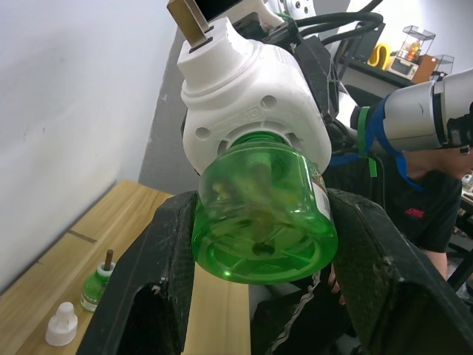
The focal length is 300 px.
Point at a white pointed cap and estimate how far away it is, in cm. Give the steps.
Pixel: (60, 325)
Edges: (50, 320), (76, 329)
Span in pixels = √((76 - 50)² + (329 - 320)²) = 28 px
True span ≈ 2.8 cm
Depth = focal length × true span / span in pixels = 300 × 2.8 / 28 = 30.0 cm
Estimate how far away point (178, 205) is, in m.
0.08
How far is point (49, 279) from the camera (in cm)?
35.3
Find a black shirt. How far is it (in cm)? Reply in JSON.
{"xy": [429, 200], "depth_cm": 83.2}
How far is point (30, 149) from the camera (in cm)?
30.3
